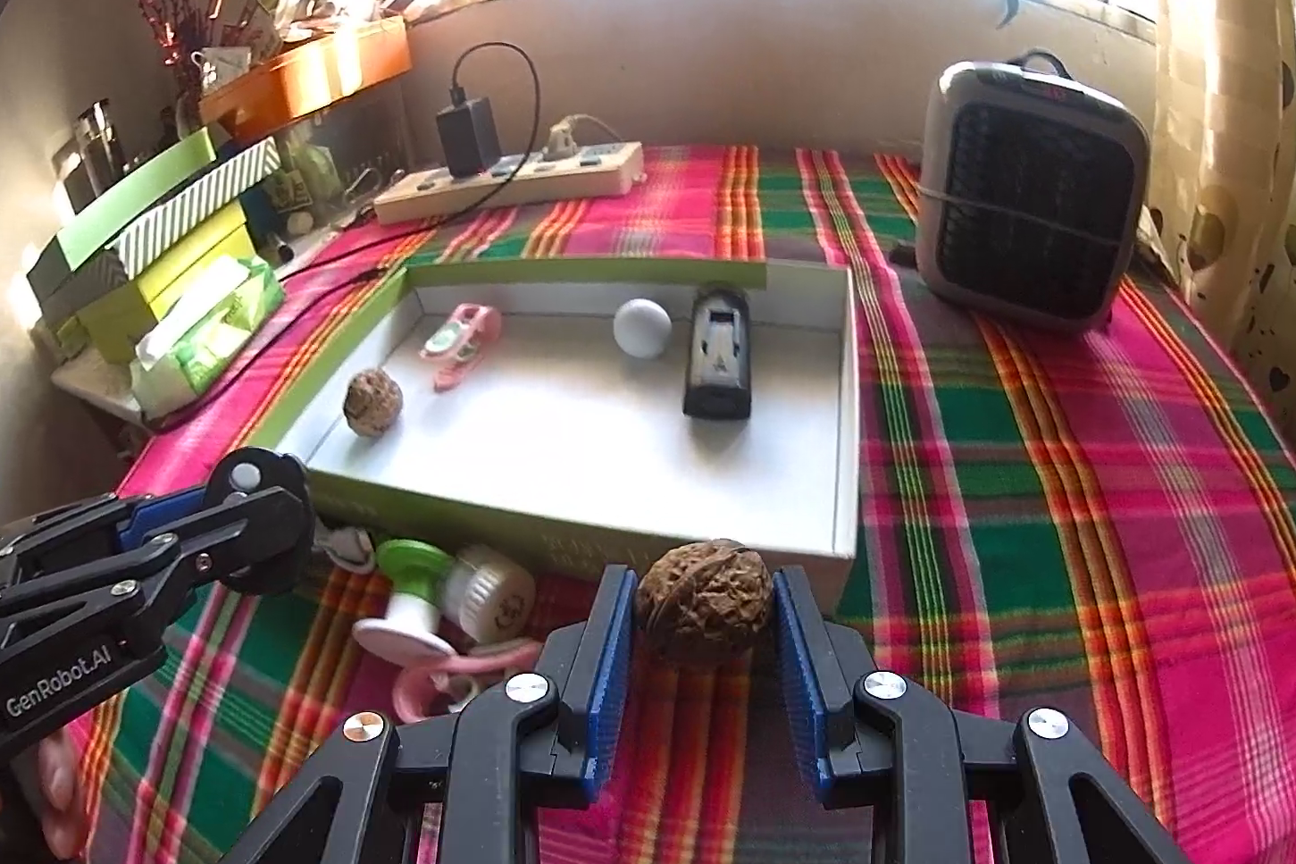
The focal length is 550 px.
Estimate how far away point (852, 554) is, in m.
0.132
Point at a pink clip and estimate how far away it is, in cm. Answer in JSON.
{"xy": [471, 326], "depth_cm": 24.2}
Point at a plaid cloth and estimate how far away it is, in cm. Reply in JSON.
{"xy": [1091, 528], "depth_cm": 16.6}
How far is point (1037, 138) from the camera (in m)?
0.183
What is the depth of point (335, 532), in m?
0.182
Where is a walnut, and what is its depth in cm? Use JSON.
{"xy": [704, 600], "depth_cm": 10.5}
